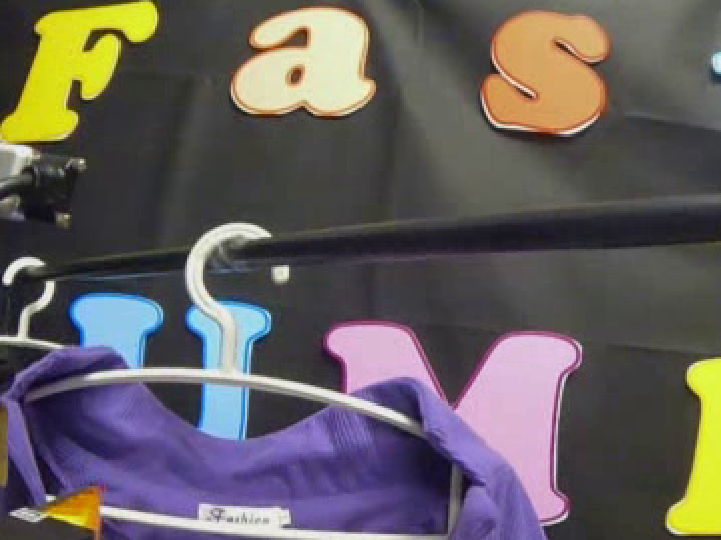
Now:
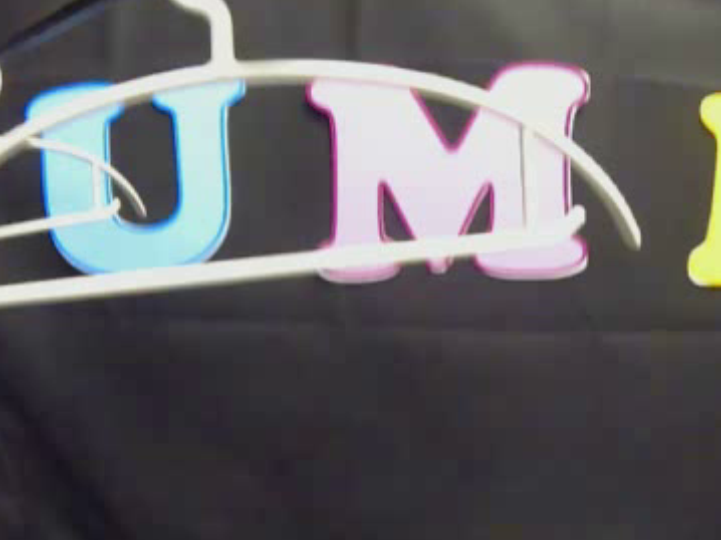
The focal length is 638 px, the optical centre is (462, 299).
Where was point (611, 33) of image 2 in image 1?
[606, 300]
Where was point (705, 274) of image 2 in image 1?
[683, 525]
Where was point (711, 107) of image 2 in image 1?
[698, 373]
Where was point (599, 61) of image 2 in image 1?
[592, 329]
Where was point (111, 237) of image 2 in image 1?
hidden
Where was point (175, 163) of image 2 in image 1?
[197, 382]
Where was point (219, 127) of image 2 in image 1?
[241, 356]
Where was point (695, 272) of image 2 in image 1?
[673, 523]
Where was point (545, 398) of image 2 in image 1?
out of view
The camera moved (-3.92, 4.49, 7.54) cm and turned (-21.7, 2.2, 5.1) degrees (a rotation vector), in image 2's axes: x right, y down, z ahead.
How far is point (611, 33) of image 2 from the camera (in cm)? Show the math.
Match in image 1: (606, 300)
Lens distortion: too large to triangulate
Depth by eye ~ 74.7 cm
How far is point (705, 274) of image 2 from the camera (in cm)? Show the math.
Match in image 1: (683, 525)
Lens distortion: too large to triangulate
Depth by eye ~ 83.8 cm
